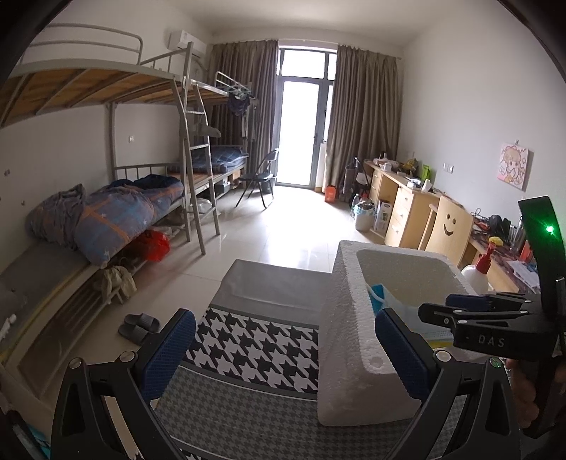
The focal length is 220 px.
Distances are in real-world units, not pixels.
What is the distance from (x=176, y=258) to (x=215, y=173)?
4.613 feet

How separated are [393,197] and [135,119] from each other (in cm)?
317.4

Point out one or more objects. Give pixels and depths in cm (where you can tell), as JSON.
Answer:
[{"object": "white foam box", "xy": [348, 326], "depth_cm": 17.0}, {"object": "blue face mask", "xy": [377, 292]}]

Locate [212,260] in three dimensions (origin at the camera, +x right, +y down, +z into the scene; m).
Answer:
(-0.591, 0.110, 1.727)

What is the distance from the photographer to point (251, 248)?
6.383ft

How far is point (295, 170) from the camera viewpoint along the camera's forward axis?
3.661 metres

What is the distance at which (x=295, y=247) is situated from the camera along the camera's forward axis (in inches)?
80.63

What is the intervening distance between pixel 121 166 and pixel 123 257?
1.061 metres

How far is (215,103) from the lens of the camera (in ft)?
8.213

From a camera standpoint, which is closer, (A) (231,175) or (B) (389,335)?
(B) (389,335)

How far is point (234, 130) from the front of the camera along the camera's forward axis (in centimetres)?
324.2

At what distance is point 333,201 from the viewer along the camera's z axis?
10.859 feet

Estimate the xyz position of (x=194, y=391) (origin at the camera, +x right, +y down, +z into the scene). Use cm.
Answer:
(-11.6, 18.6, 21.9)

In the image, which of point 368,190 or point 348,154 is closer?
point 368,190

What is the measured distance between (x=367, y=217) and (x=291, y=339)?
233.8 cm

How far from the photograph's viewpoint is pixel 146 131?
203.6cm

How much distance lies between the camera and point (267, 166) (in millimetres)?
3018

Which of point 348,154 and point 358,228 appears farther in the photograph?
point 348,154
